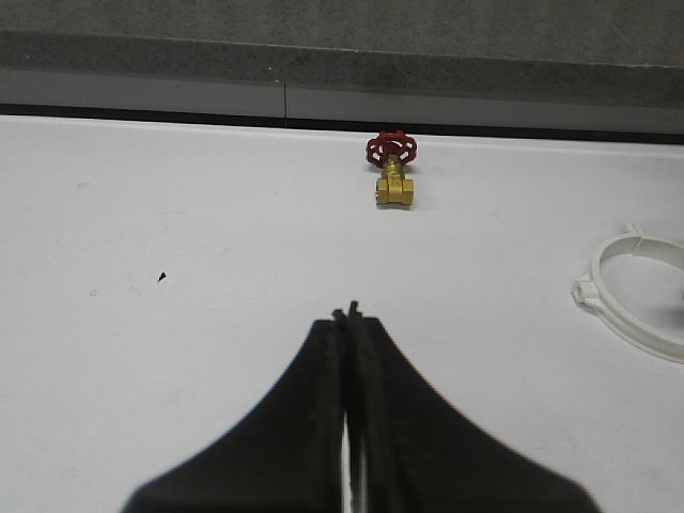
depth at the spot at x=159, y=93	22.6 in
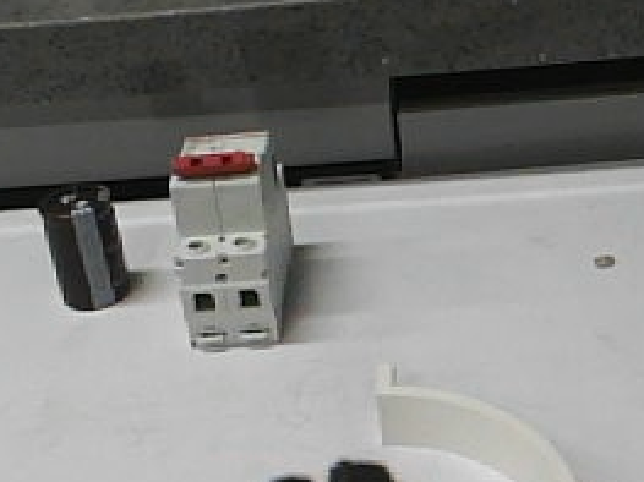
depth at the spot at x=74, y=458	16.5 in
